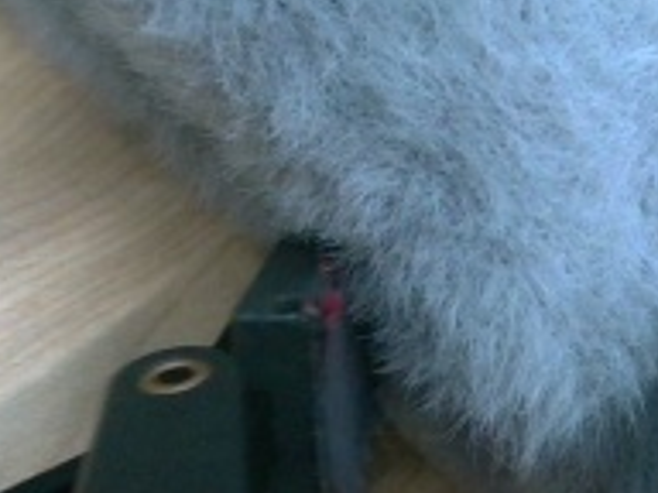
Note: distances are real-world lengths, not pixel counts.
Measured point to point, point [591, 25] and point [265, 32] are 3.6 cm apart.
In the comparison between point [265, 32] and point [447, 487], the closer to the camera is point [265, 32].
In the real scene, point [587, 152] and point [358, 337] are separated by 3.4 cm, point to point.
Point [608, 183] appears at a camera distance of 7.9 cm.
